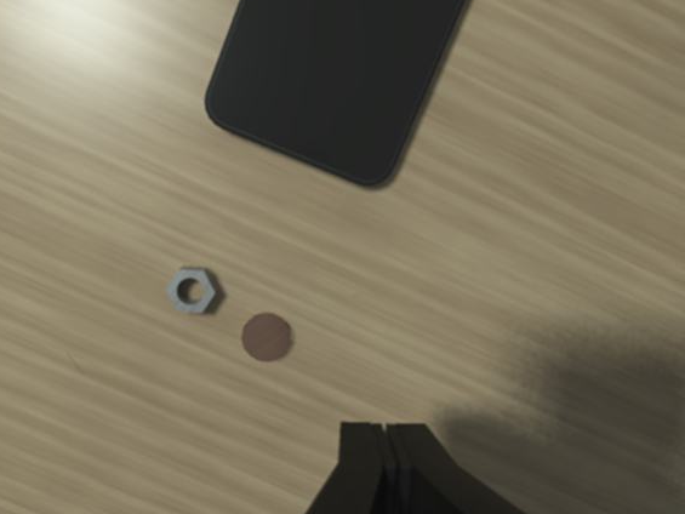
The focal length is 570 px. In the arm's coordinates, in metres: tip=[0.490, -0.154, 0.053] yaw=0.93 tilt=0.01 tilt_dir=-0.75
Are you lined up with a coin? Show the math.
Coin: at (267, 337)
Where the gripper would land: (344, 343)
Offset right in the image ≈ -0.031 m
Offset up in the image ≈ 0.003 m
Image right, in the arm's axes = (cos(yaw), sin(yaw)) = (cos(0.93), sin(0.93)) = (0.598, 0.802)
Image up, in the arm's axes = (-sin(yaw), cos(yaw)) = (-0.802, 0.598)
Move = offset right × image right + offset up × image up = -0.031 × (0.598, 0.802) + 0.003 × (-0.802, 0.598) = (-0.021, -0.023) m
Goal = tip + move = (0.490, -0.154) + (-0.021, -0.023) = (0.469, -0.177) m
Length of the move = √((-0.021)² + (-0.023)²) = 0.031 m
Lined up (within 0.02 m)? 0.031 ≥ 0.02, so no
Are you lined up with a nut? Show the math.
Nut: at (184, 301)
Where the gripper would land: (344, 343)
Offset right in the image ≈ -0.062 m
Offset up in the image ≈ 0.018 m
Image right, in the arm's axes = (cos(yaw), sin(yaw)) = (cos(0.93), sin(0.93)) = (0.598, 0.802)
Image up, in the arm's axes = (-sin(yaw), cos(yaw)) = (-0.802, 0.598)
Move = offset right × image right + offset up × image up = -0.062 × (0.598, 0.802) + 0.018 × (-0.802, 0.598) = (-0.052, -0.039) m
Goal = tip + move = (0.490, -0.154) + (-0.052, -0.039) = (0.438, -0.193) m
Length of the move = √((-0.052)² + (-0.039)²) = 0.065 m
Lined up (within 0.02 m)? 0.065 ≥ 0.02, so no
